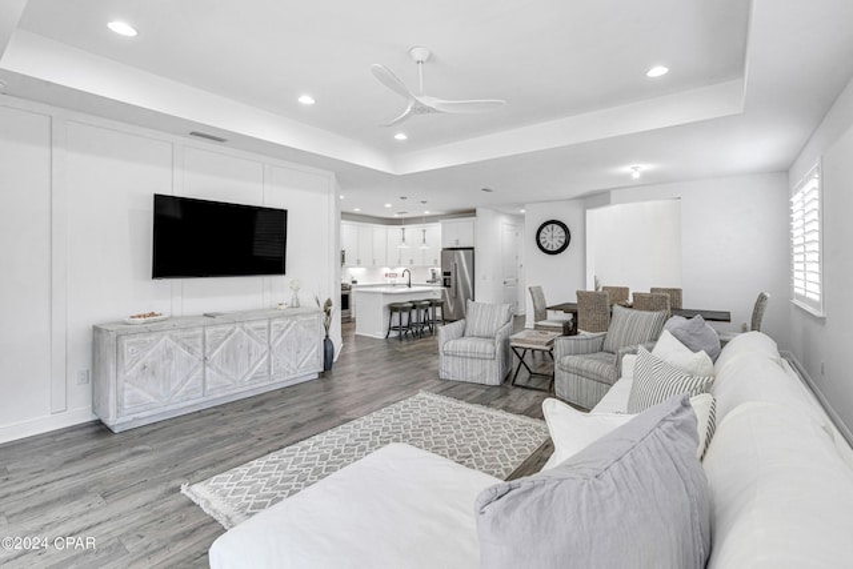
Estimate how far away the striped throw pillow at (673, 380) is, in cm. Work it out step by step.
Opposite edges: (632, 380), (713, 380)
True size ≈ 35.9 cm
Apparent size = 713 - 632 = 81 px
Focal length ≈ 420 px
Distance = focal length · true size / apparent size = 420 · 35.9 / 81 = 186.1 cm
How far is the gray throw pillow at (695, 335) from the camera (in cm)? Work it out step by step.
Opposite edges: (669, 318), (718, 357)
True size ≈ 37.8 cm
Apparent size = √((718 - 669)² + (357 - 318)²) = 63 px
Distance = focal length · true size / apparent size = 420 · 37.8 / 63 = 252.0 cm
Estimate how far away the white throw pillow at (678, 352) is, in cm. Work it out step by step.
Opposite edges: (656, 341), (713, 373)
True size ≈ 33.5 cm
Apparent size = √((713 - 656)² + (373 - 341)²) = 65 px
Distance = focal length · true size / apparent size = 420 · 33.5 / 65 = 216.5 cm
